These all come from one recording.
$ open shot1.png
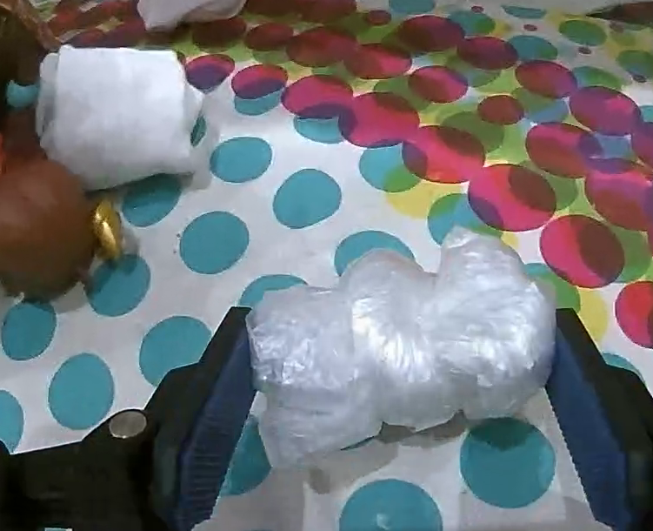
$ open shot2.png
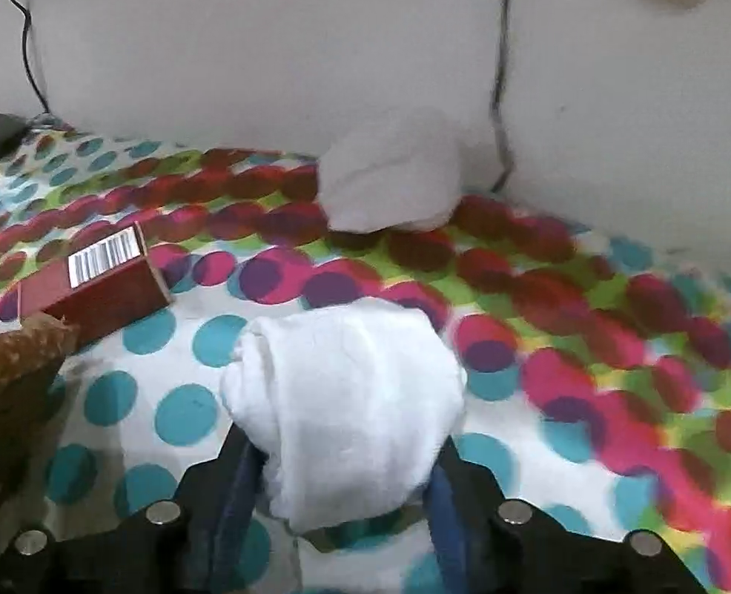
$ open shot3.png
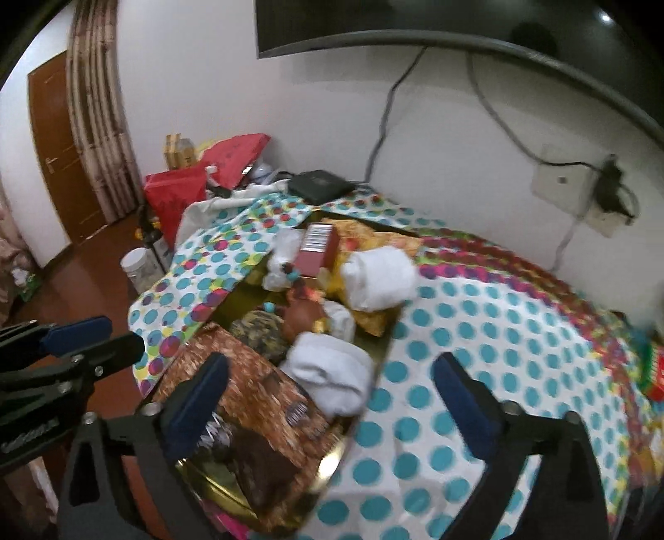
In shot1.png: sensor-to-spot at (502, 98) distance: 13.0 cm
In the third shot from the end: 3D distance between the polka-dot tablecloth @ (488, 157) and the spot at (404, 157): 2.0 cm
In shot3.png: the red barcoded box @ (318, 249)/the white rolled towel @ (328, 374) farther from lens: the red barcoded box
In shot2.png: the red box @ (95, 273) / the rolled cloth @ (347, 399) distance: 11.7 cm
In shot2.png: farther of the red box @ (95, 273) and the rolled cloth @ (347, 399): the red box
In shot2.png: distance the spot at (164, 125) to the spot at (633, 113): 28.2 cm
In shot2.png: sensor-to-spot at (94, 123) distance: 31.0 cm
